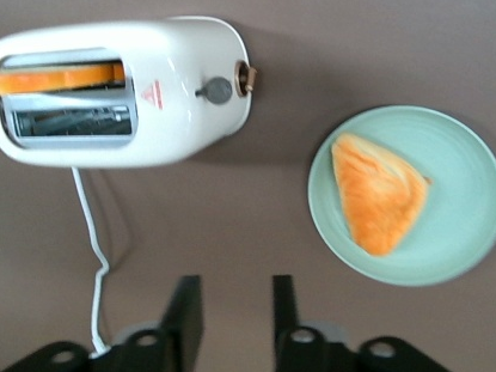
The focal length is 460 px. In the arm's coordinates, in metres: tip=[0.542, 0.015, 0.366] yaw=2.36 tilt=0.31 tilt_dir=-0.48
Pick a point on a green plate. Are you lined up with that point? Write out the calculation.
Green plate: at (458, 227)
Spot straight below the gripper: (359, 107)
Gap right in the picture ≈ 0.108 m
Gap up in the picture ≈ -0.126 m
Picture right, in the arm's axes = (cos(yaw), sin(yaw)) = (cos(2.36), sin(2.36)) = (-0.710, 0.704)
Picture up, in the arm's axes = (-sin(yaw), cos(yaw)) = (-0.704, -0.710)
Move = gap right × picture right + gap up × picture up = 0.108 × (-0.710, 0.704) + (-0.126) × (-0.704, -0.710) = (0.012, 0.165) m
Goal = tip + move = (0.542, 0.015) + (0.012, 0.165) = (0.554, 0.180) m
Distance to move = √(0.012² + 0.165²) = 0.165 m
Lined up (within 0.02 m)? 0.165 ≥ 0.02, so no
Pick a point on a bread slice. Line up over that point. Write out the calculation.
Bread slice: at (384, 191)
Spot straight below the gripper: (359, 107)
Gap right in the picture ≈ 0.032 m
Gap up in the picture ≈ -0.077 m
Picture right, in the arm's axes = (cos(yaw), sin(yaw)) = (cos(2.36), sin(2.36)) = (-0.710, 0.704)
Picture up, in the arm's axes = (-sin(yaw), cos(yaw)) = (-0.704, -0.710)
Move = gap right × picture right + gap up × picture up = 0.032 × (-0.710, 0.704) + (-0.077) × (-0.704, -0.710) = (0.031, 0.077) m
Goal = tip + move = (0.542, 0.015) + (0.031, 0.077) = (0.573, 0.092) m
Distance to move = √(0.031² + 0.077²) = 0.083 m
Already lined up (within 0.02 m)? 0.083 ≥ 0.02, so no
